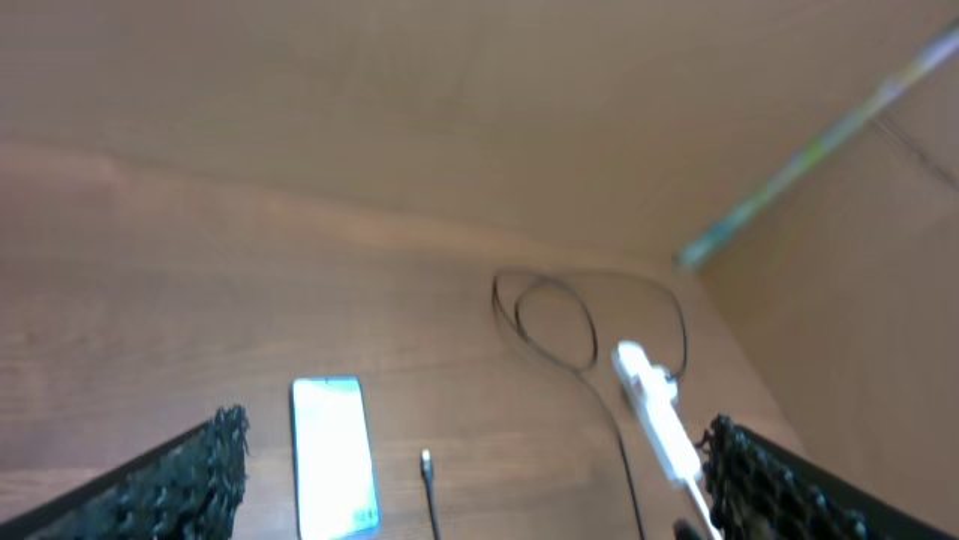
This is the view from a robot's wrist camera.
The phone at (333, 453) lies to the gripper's left.
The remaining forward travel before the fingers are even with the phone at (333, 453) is 28.6 centimetres.
